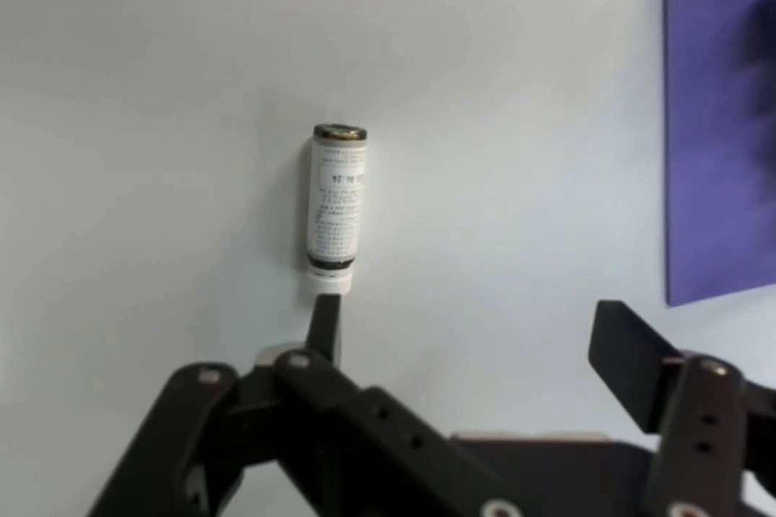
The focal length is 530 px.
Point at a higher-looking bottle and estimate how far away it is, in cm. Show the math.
Pixel: (338, 141)
Opposite edges: (309, 207), (360, 210)
Size in the image = √((360 - 309)² + (210 - 207)²) = 51 px
Physical size ≈ 2.4 cm
Depth = focal length · physical size / size in the image = 530 · 2.4 / 51 = 24.9 cm
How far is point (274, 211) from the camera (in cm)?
25.5
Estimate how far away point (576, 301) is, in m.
0.283
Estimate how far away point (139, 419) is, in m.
0.292
